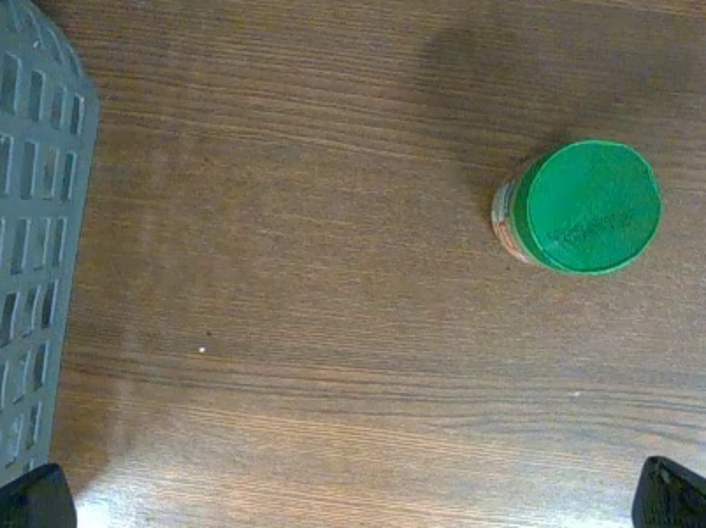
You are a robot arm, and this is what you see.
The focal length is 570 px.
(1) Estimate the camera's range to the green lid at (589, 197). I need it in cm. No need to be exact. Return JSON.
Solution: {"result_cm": 28}
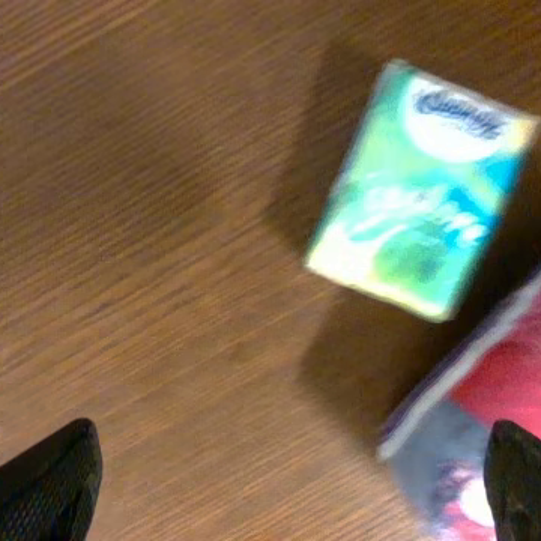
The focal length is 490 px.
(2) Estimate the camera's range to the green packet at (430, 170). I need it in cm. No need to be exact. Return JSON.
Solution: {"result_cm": 16}
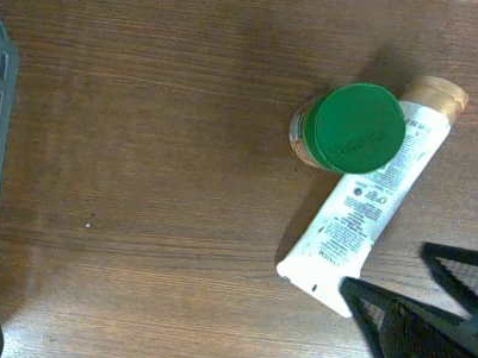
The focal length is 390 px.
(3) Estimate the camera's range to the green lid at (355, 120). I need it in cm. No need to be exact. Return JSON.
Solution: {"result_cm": 28}
